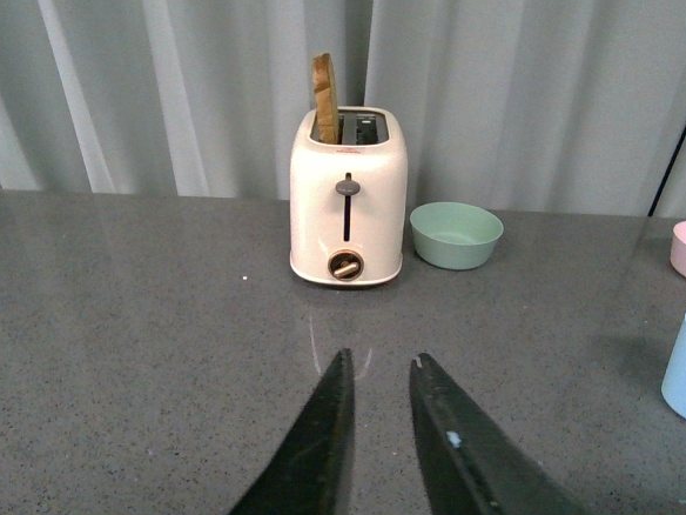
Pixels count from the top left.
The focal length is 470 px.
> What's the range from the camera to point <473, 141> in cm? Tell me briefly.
Point <473, 141> sits about 70.8 centimeters away.
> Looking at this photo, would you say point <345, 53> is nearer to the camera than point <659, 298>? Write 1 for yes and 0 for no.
0
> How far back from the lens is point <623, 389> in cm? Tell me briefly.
It's 42.9 centimeters away.
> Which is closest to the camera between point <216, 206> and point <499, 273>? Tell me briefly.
Point <499, 273>.
